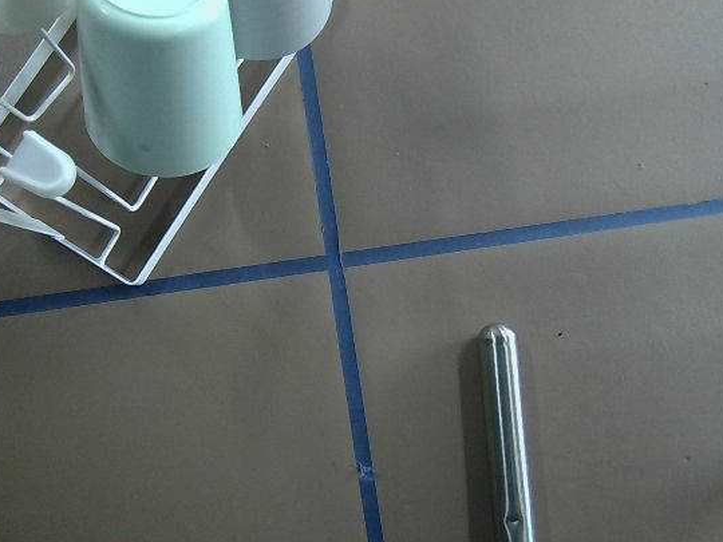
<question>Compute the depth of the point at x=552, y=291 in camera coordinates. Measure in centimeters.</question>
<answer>Close to 40.0 centimeters.</answer>
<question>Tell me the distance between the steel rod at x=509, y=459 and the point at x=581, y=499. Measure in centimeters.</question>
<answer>6.2 centimeters or so.</answer>
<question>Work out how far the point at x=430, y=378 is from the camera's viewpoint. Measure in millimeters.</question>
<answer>That's 391 millimeters.</answer>
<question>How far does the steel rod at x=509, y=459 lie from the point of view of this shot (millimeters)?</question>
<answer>Close to 375 millimeters.</answer>
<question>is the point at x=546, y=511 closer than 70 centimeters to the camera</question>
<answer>yes</answer>
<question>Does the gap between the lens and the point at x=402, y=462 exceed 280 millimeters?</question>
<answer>yes</answer>
